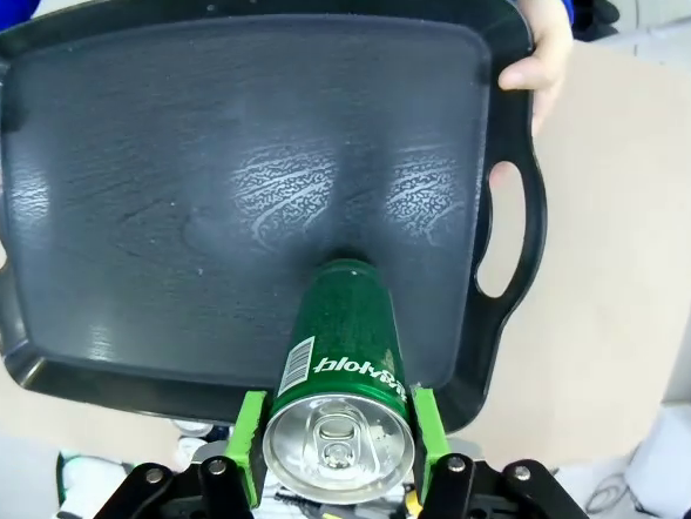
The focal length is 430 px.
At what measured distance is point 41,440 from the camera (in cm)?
55.6

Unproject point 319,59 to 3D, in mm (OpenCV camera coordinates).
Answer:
(-18, -140, 278)

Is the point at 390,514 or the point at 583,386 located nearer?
the point at 583,386

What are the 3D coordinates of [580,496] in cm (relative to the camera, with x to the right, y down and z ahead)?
(117.7, 117.0, 167.5)

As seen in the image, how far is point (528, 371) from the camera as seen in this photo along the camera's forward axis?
50.5 cm

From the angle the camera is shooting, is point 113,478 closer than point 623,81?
No

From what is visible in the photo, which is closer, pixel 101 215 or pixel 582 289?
pixel 101 215

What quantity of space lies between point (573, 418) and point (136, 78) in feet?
2.165

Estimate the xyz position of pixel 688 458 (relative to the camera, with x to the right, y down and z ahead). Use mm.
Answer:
(1487, 841, 1265)

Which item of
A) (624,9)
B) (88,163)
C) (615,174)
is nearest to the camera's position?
(88,163)

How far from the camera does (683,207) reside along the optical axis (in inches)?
17.50

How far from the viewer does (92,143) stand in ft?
0.963

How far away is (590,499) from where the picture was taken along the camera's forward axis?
66.38 inches

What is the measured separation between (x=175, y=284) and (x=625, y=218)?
1.658 ft

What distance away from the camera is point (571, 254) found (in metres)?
0.463

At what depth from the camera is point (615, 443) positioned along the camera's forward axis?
0.545 metres

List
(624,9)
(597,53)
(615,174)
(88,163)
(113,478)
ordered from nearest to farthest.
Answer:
(88,163)
(597,53)
(615,174)
(113,478)
(624,9)

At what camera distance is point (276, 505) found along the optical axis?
753 mm

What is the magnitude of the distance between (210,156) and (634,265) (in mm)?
509

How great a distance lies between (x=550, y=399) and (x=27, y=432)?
0.847 m

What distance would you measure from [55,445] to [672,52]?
7.211 ft

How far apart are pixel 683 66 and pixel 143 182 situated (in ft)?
6.176

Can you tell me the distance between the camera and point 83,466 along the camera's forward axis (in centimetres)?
70.0
